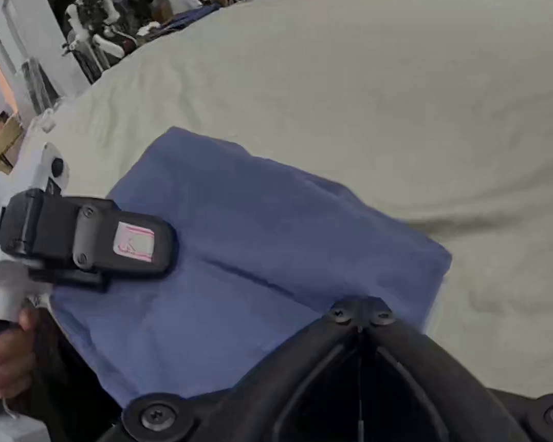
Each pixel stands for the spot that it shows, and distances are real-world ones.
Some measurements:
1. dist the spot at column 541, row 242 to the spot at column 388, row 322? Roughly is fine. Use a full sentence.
The actual distance between the spot at column 541, row 242 and the spot at column 388, row 322 is close to 109 mm.
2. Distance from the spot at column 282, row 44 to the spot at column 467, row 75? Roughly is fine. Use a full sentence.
A string stretched from the spot at column 467, row 75 to the spot at column 282, row 44 would measure 318 mm.
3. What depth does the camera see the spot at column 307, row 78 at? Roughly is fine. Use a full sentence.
The camera sees the spot at column 307, row 78 at a depth of 324 mm.
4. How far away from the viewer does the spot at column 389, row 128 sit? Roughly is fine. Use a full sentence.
From the viewpoint of this photo, the spot at column 389, row 128 is 222 mm away.
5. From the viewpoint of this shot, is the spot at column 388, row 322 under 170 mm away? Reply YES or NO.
YES.
